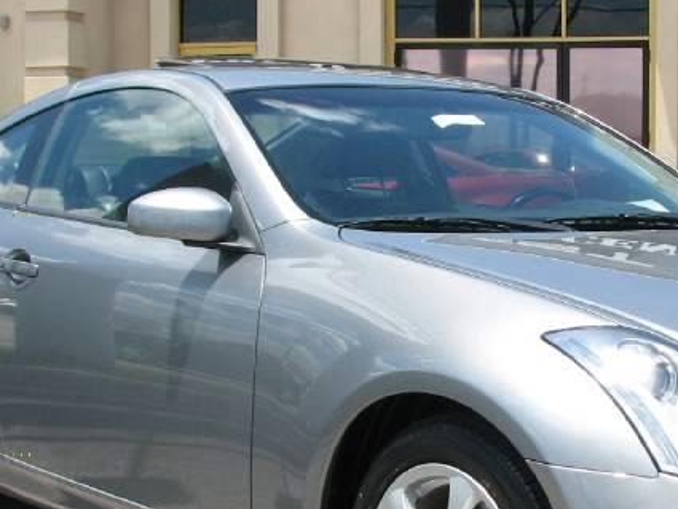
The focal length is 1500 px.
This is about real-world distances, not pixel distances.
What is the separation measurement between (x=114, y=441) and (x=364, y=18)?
1451cm

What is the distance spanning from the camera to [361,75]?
4637 mm

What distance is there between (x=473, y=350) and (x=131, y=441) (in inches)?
51.4

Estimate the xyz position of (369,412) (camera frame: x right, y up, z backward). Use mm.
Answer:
(69, -353, -3353)

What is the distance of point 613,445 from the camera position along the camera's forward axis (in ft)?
9.27

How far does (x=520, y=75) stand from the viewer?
58.3ft

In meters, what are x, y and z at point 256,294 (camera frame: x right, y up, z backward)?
(-0.20, -0.10, -3.71)

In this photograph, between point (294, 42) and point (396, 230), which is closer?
point (396, 230)

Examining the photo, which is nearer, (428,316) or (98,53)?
(428,316)

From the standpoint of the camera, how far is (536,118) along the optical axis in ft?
15.3

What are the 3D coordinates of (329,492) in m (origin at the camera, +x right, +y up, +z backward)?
(-0.02, -0.54, -3.42)

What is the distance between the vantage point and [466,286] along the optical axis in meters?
3.27

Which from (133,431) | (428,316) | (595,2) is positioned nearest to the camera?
(428,316)

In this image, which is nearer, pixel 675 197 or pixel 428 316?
pixel 428 316

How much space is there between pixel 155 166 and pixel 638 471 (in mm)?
2049

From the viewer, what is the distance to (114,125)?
15.4 ft

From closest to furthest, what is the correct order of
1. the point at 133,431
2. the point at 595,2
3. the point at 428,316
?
the point at 428,316 → the point at 133,431 → the point at 595,2

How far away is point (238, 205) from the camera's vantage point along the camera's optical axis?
3926mm

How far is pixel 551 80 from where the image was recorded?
17.7 m

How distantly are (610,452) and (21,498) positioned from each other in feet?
7.92

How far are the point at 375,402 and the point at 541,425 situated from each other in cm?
51

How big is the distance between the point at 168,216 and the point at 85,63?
1555 cm

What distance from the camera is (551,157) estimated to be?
4467 mm
